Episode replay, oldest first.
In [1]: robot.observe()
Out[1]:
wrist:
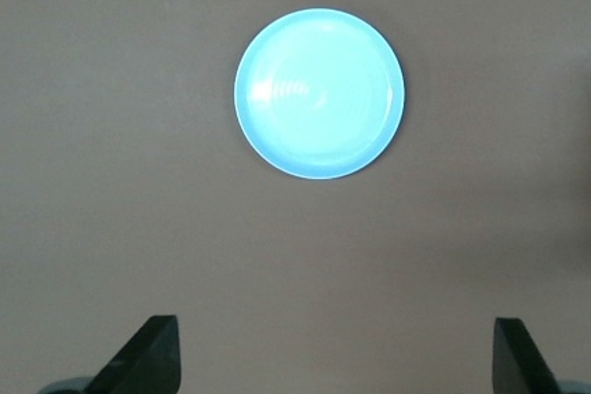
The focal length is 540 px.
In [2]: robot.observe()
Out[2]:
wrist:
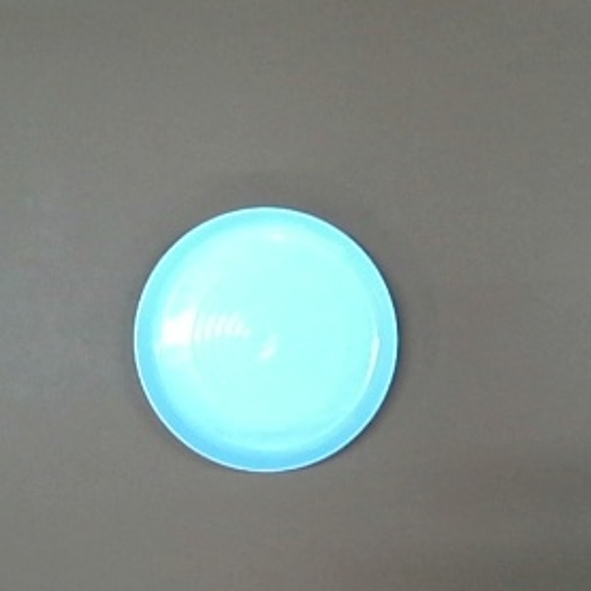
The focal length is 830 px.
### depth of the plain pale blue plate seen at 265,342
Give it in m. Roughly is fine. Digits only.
0.60

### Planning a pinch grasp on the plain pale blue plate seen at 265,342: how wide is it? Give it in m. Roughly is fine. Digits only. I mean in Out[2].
0.19

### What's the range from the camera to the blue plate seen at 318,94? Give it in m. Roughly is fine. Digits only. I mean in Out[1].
0.60

